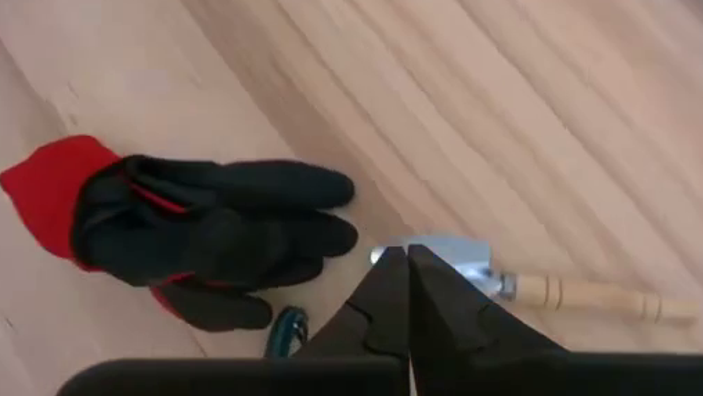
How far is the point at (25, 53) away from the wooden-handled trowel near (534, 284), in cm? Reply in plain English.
The 3D distance between the point at (25, 53) and the wooden-handled trowel near (534, 284) comes to 35.8 centimeters.

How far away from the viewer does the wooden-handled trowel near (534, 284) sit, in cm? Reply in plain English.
The wooden-handled trowel near (534, 284) appears at a camera distance of 24.8 centimeters.

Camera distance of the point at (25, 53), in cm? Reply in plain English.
From the viewpoint of this photo, the point at (25, 53) is 30.2 centimeters away.

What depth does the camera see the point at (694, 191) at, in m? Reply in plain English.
In camera coordinates, the point at (694, 191) has a depth of 0.261 meters.

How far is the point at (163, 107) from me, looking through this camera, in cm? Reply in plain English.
Measured from the camera, the point at (163, 107) is 29.0 centimeters away.

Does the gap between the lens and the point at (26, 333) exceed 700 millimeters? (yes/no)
no

